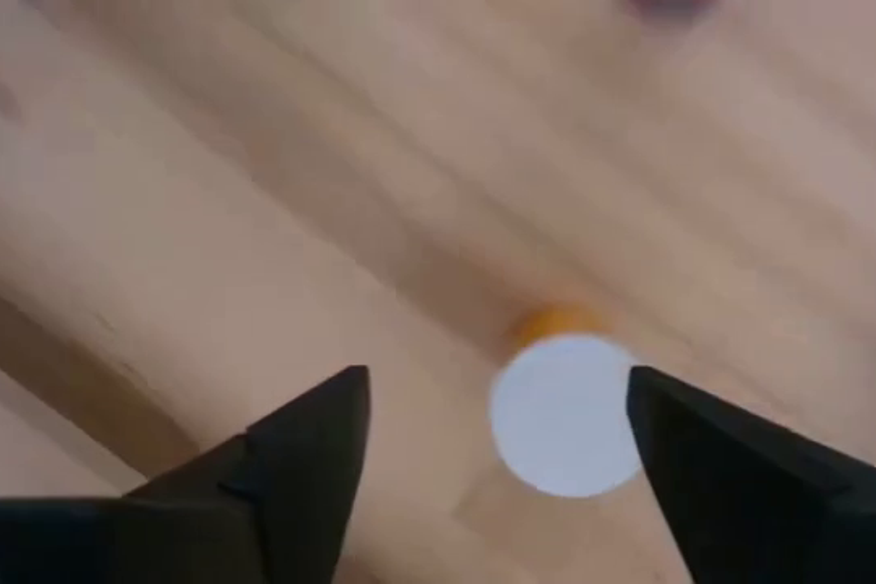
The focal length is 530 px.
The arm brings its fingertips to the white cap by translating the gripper 1.9cm to the right, 2.4cm down and 2.6cm forward.
